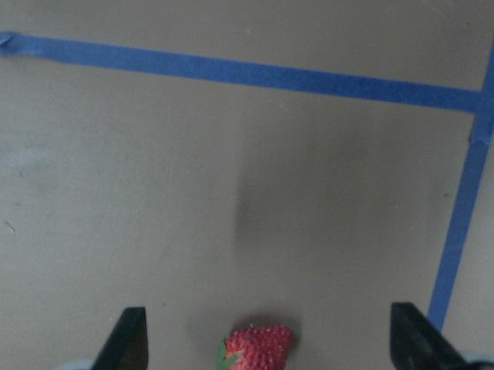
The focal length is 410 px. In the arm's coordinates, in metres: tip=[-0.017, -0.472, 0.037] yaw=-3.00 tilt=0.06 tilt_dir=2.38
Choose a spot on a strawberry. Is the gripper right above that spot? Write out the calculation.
Strawberry: pixel (254, 351)
Spot straight below the gripper: (257, 272)
Gap right in the image ~ -0.004 m
Gap up in the image ~ -0.029 m
Image right, in the arm's axes = (cos(yaw), sin(yaw)) = (cos(-3.00), sin(-3.00)) = (-0.990, -0.141)
Image up, in the arm's axes = (-sin(yaw), cos(yaw)) = (0.141, -0.990)
Move = gap right * image right + gap up * image up = -0.004 * (-0.990, -0.141) + (-0.029) * (0.141, -0.990) = (0.000, 0.029) m
New position = tip + move = (-0.017, -0.472) + (0.000, 0.029) = (-0.017, -0.443) m
Distance to move = sqrt(0.000**2 + 0.029**2) = 0.029 m
Lined up (within 0.02 m)? 0.029 >= 0.02, so no
